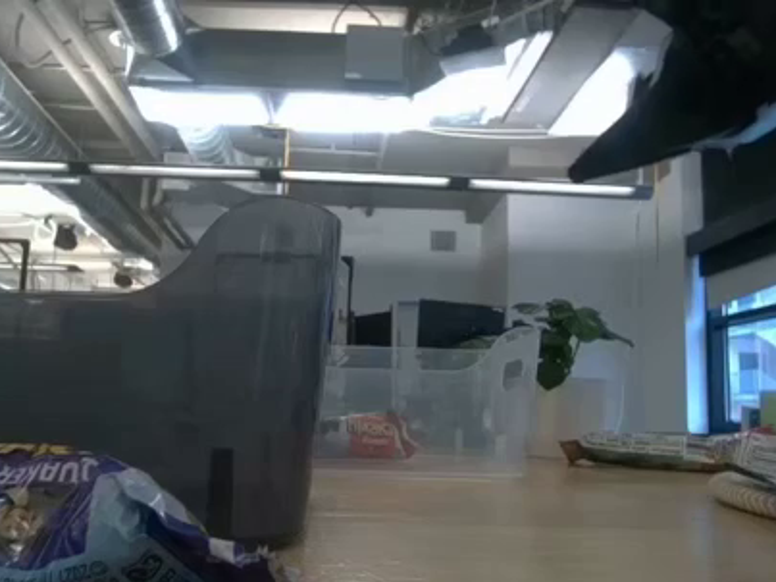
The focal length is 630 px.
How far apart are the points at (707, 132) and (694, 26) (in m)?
0.087
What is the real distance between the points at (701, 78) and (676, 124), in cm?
2.6
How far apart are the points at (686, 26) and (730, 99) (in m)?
0.092
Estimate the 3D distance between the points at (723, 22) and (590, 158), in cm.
9.3
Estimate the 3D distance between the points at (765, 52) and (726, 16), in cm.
7.4
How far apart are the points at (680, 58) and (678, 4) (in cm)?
6.2
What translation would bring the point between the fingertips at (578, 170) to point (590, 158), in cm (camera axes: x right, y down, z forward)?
-0.2, 0.0, -2.3
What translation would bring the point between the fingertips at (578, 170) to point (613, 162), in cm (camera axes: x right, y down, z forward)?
0.9, 0.3, -2.7
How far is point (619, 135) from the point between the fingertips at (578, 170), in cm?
3.5
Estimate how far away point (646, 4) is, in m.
0.388
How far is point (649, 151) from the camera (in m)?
0.351
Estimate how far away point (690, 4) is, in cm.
35.8
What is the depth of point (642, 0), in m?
0.386
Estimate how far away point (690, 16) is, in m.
0.368
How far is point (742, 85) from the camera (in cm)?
31.9
